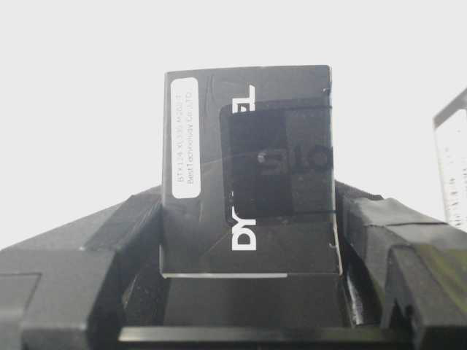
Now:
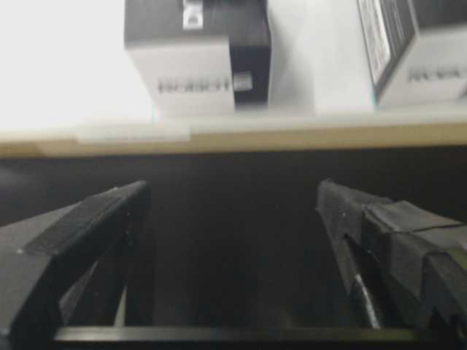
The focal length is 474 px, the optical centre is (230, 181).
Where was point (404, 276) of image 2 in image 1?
on the gripper
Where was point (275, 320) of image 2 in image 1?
out of view
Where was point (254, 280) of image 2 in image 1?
out of view
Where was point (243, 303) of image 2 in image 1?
out of view
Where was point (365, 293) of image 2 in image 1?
on the gripper
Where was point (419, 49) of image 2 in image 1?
out of view
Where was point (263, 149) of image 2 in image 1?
hidden
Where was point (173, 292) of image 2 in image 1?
out of view
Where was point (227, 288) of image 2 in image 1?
out of view
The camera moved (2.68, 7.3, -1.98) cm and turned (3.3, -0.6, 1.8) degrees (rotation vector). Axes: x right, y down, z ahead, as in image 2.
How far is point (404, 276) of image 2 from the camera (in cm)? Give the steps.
Same point in image 1: it moves with the camera, so can't triangulate
Estimated depth ≈ 10.0 cm
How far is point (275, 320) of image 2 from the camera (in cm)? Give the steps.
Same point in image 1: out of view, so can't triangulate
Estimated depth ≈ 27.9 cm
